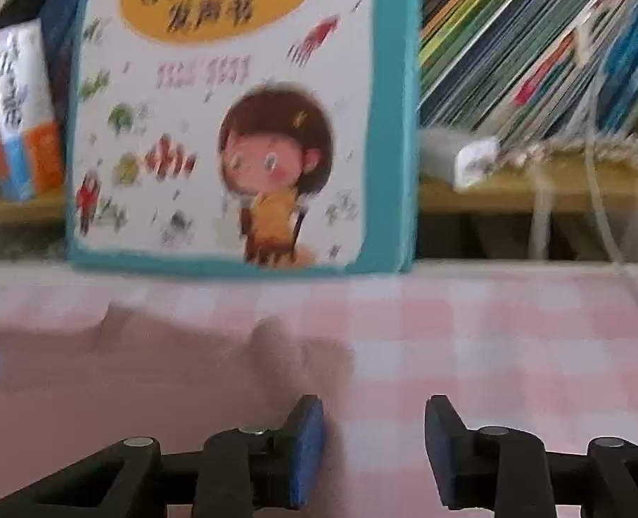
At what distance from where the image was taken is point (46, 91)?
0.386 m

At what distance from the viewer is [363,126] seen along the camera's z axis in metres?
0.288

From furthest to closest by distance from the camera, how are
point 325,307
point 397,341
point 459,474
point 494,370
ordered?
1. point 325,307
2. point 397,341
3. point 494,370
4. point 459,474

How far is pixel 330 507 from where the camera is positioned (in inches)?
6.81

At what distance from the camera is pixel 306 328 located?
0.268 m

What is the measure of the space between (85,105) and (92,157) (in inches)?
1.52

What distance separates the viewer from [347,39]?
11.11 inches

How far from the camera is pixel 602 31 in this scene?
1.028 feet

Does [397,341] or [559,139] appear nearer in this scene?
[397,341]

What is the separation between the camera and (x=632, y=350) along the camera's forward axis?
22.3cm

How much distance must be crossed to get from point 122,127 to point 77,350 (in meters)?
0.153

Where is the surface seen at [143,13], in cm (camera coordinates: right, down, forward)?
(-12.1, -16.5, 31.4)

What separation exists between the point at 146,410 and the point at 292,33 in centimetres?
21.9

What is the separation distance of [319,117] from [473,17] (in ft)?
0.464

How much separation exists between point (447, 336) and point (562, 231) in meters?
0.134

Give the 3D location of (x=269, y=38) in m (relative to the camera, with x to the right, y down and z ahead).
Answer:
(-0.031, -0.131, 0.294)

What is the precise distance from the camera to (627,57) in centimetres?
31.8

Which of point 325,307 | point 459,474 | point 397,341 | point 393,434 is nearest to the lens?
point 459,474

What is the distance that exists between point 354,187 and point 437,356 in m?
0.108

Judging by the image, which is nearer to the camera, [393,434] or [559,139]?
[393,434]

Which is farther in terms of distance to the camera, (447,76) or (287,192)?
(447,76)

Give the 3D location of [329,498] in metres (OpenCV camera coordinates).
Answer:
(0.002, 0.086, 0.177)

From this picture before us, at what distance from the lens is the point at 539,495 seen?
66 millimetres
